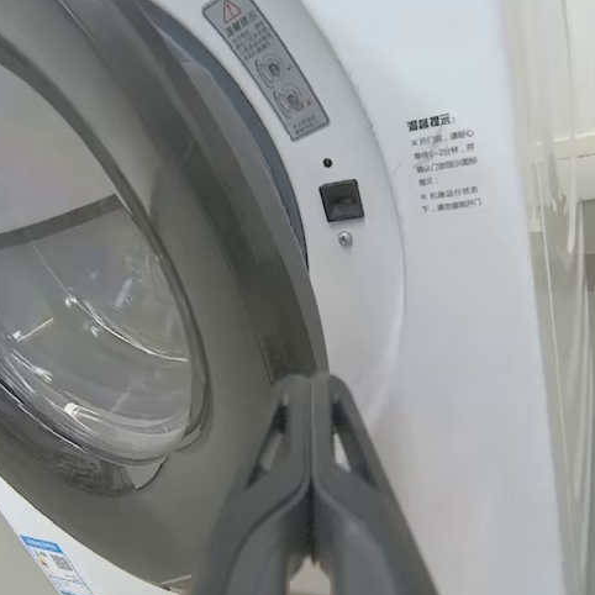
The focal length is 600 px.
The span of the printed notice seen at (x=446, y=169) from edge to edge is 3.2 centimetres.
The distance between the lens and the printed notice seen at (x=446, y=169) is 30.2 centimetres.
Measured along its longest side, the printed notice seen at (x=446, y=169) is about 4.8 centimetres.
